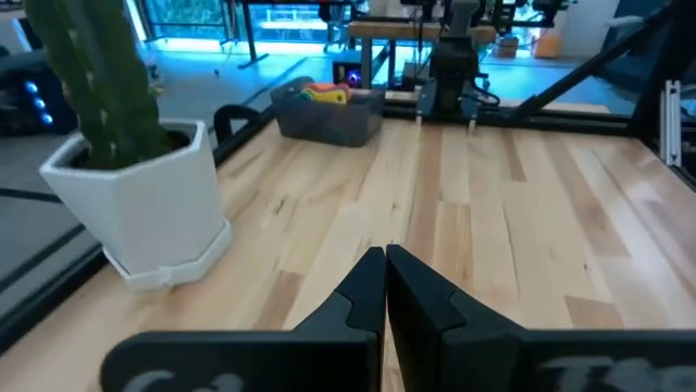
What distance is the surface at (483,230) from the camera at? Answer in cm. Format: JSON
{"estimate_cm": 44.1}
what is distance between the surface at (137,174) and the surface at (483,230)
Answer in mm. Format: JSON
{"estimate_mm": 382}
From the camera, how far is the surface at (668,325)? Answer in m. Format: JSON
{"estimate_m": 0.315}
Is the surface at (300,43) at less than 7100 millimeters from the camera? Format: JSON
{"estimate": true}
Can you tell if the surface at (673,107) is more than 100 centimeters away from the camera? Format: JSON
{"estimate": false}
